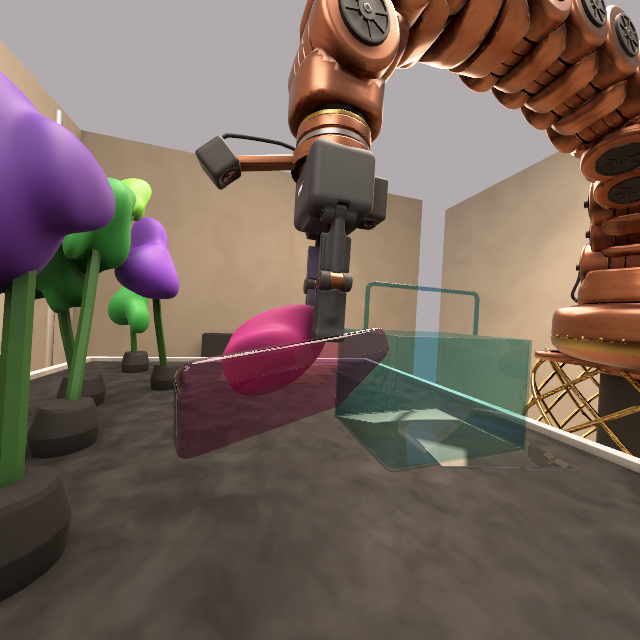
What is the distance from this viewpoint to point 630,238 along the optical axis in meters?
0.484

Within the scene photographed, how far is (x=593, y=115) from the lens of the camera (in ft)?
1.160

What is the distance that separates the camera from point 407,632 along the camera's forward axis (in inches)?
6.54

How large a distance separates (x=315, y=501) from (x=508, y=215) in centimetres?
317.6

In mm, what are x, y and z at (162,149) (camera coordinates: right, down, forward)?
(-1435, -1553, 2368)

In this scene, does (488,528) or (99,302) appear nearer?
(488,528)

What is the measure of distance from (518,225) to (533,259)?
0.383 meters

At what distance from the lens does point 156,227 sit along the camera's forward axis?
1.868 feet

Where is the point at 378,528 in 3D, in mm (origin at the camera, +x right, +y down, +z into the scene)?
(56, 199, 248)

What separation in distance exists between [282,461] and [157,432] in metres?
0.221

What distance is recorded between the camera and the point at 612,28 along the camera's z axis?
30.0 cm

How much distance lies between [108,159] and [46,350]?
5.518ft

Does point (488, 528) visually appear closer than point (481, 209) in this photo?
Yes

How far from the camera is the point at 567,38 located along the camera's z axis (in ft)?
0.954

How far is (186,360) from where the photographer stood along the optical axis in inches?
39.74

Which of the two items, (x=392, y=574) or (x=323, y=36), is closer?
(x=323, y=36)

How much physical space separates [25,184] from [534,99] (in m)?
0.565

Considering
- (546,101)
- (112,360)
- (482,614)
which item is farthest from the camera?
(112,360)

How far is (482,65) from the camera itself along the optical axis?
0.972ft

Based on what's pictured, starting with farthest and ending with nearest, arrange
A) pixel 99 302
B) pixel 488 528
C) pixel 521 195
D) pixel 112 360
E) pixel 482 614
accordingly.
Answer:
1. pixel 521 195
2. pixel 99 302
3. pixel 112 360
4. pixel 488 528
5. pixel 482 614

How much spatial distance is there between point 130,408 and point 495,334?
3010 millimetres

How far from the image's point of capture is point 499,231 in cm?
263.5

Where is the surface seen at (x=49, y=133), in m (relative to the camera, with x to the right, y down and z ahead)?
(-0.207, -0.142, 0.199)
